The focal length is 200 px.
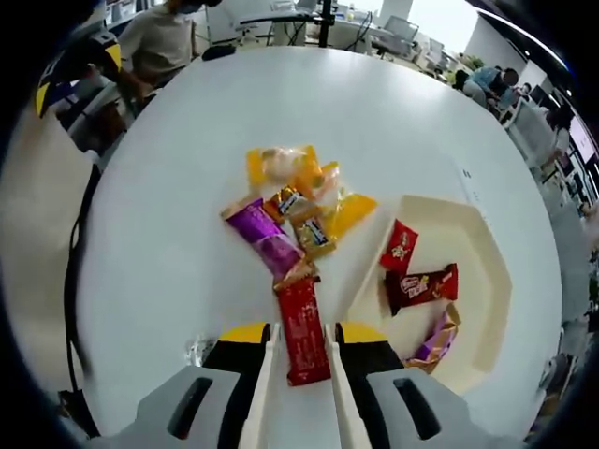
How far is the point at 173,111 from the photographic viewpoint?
244 millimetres

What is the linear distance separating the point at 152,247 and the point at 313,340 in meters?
0.173

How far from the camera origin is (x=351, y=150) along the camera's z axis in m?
0.217

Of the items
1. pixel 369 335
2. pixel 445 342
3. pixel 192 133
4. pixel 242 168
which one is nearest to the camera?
pixel 369 335

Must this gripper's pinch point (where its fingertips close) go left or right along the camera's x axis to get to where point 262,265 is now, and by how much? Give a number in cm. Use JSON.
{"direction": "left", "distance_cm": 4.5}

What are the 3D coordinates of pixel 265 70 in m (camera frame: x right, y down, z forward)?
(-0.077, -0.327, 0.304)

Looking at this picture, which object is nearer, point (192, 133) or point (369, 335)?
point (369, 335)

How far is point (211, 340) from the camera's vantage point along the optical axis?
12.8 cm

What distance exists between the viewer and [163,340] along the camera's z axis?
0.408 ft

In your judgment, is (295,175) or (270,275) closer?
(270,275)

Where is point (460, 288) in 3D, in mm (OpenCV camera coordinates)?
(167, 62, 153)

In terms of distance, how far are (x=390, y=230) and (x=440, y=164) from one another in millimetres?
178

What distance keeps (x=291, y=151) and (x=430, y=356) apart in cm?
22.3

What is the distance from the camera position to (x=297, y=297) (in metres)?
0.139

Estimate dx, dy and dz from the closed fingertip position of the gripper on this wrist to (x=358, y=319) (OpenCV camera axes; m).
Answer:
(0.033, 0.016, 0.014)

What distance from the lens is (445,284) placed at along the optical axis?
14.4cm

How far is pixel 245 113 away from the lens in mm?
236

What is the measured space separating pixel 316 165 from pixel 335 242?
76 millimetres

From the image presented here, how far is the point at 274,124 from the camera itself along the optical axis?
22.7 centimetres

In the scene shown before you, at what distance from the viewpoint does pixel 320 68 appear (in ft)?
1.049

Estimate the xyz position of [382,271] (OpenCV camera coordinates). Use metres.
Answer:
(0.066, 0.035, 0.154)

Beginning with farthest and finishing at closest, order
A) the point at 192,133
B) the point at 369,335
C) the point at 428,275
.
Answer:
1. the point at 192,133
2. the point at 428,275
3. the point at 369,335

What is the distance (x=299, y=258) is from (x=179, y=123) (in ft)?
0.901

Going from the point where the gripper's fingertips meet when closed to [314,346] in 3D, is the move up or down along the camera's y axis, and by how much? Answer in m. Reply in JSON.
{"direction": "down", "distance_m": 0.030}

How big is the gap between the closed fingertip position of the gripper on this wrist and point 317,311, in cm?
1.2

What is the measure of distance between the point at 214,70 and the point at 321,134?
34.9cm
